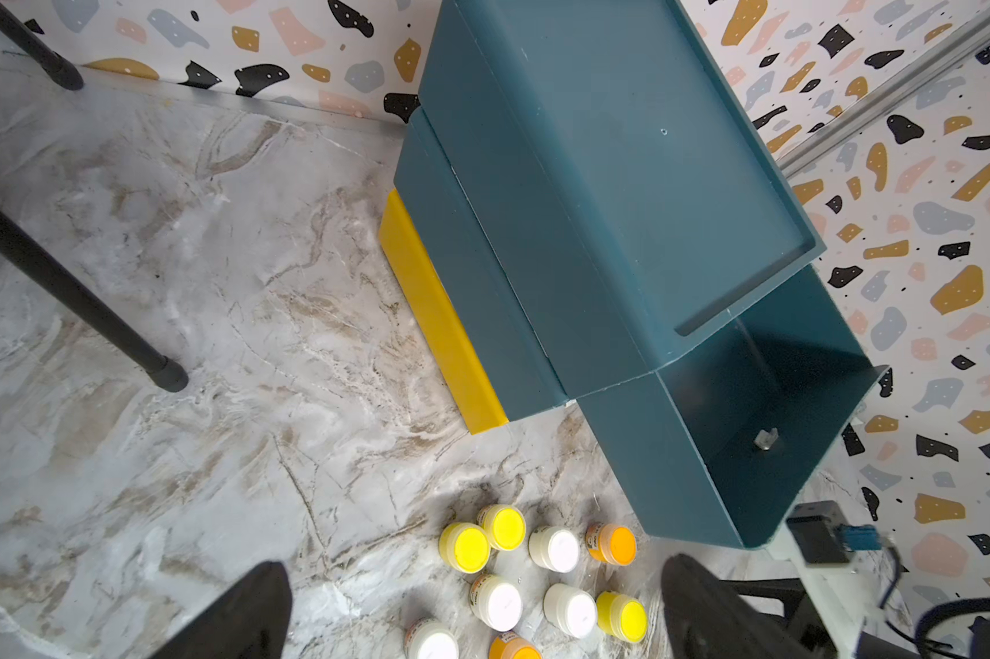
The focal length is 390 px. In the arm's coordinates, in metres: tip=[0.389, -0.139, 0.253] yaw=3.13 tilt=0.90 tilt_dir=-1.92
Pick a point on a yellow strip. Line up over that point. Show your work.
Yellow strip: pixel (448, 340)
Where the gripper would land: (355, 537)
Gap right in the picture ≈ 0.054 m
Gap up in the picture ≈ 0.144 m
Picture right, in the arm's axes = (cos(yaw), sin(yaw)) = (cos(3.13), sin(3.13)) = (-1.000, 0.012)
Picture up, in the arm's axes = (-sin(yaw), cos(yaw)) = (-0.012, -1.000)
Move = gap right * picture right + gap up * picture up = 0.054 * (-1.000, 0.012) + 0.144 * (-0.012, -1.000) = (-0.056, -0.143) m
Target = tip + move = (0.389, -0.139) + (-0.056, -0.143) = (0.333, -0.282) m
Distance to move = sqrt((-0.056)^2 + (-0.143)^2) = 0.154 m
Already lined up (within 0.02 m)? 0.154 >= 0.02, so no
